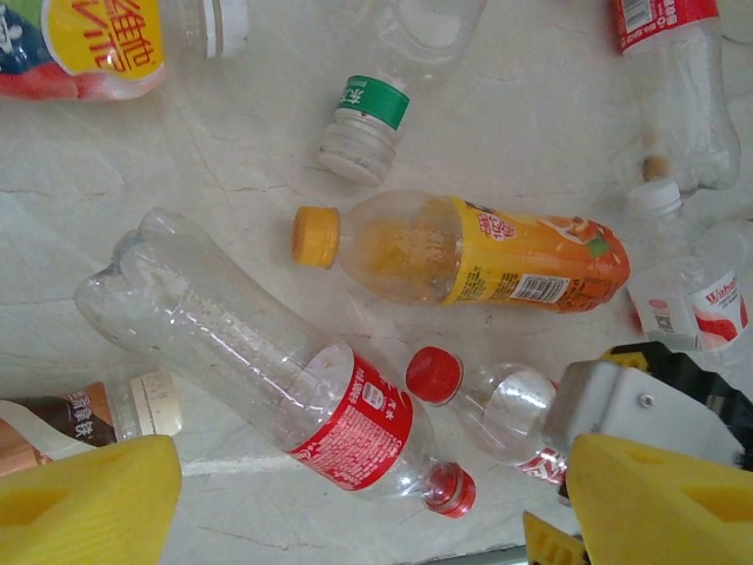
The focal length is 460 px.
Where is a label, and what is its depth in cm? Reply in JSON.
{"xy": [558, 264], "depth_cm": 26.2}
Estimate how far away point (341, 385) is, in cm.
22.0
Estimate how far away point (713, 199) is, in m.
0.41
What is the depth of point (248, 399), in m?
0.21
